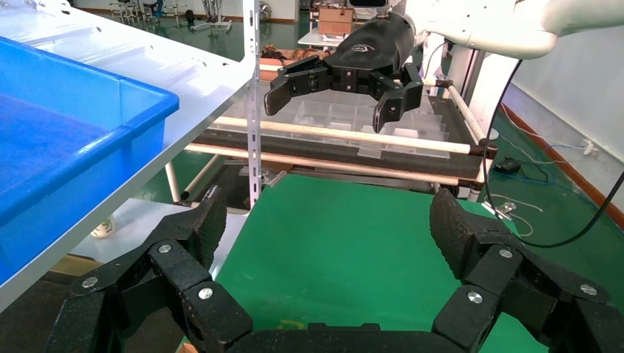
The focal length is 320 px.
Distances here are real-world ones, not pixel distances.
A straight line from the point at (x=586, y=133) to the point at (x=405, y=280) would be 9.5 ft long.
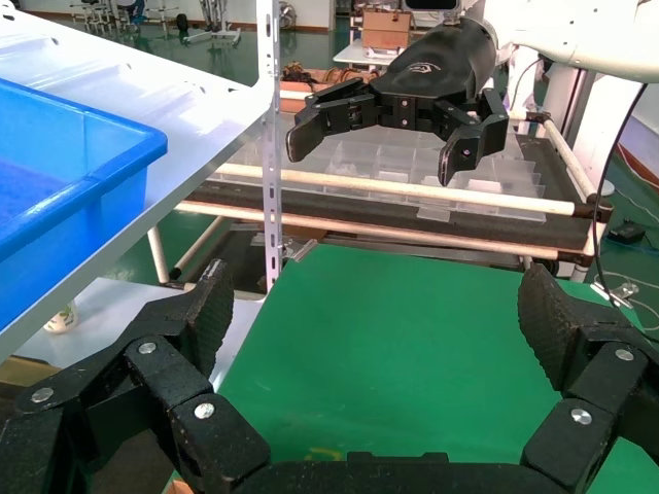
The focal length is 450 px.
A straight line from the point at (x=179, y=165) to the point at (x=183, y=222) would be 6.4 ft long.
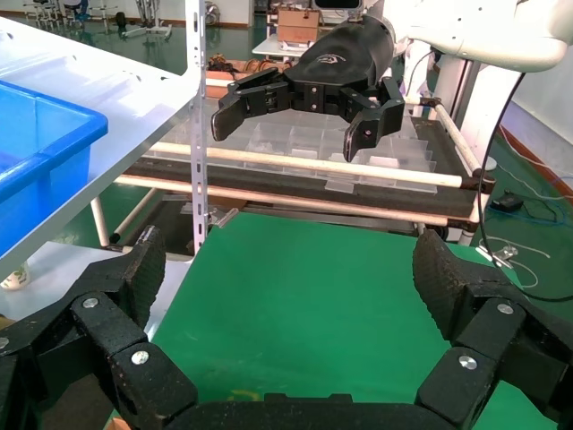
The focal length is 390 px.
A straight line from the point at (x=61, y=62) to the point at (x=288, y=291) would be 1.7 ft long.
